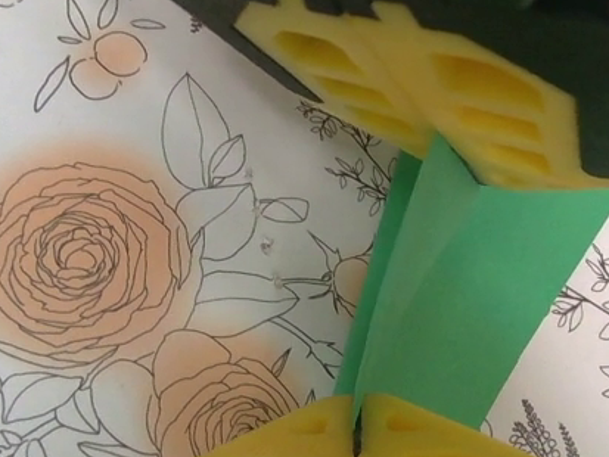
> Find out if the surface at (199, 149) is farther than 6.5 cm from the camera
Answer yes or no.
Yes.
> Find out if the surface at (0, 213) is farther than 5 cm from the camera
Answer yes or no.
Yes.
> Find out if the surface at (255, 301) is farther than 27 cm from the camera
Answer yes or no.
No.
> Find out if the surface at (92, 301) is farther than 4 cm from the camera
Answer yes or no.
Yes.
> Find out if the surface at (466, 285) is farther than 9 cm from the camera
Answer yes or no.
Yes.
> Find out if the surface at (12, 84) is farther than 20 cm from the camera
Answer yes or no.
No.
